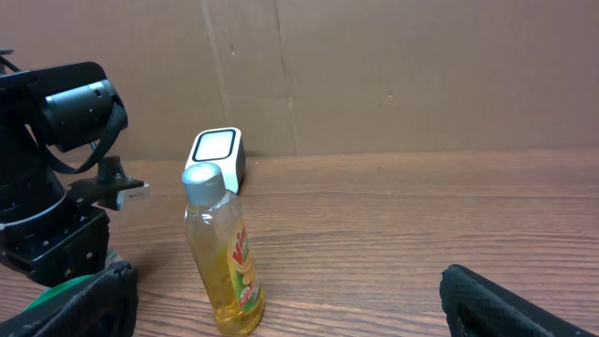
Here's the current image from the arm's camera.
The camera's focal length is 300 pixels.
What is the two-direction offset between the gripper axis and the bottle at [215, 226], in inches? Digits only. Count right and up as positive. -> (-2.6, -2.8)
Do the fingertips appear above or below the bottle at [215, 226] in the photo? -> below
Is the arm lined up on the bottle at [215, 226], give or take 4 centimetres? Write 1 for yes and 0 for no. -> 0
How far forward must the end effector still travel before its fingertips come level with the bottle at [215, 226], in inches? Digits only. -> 5.0
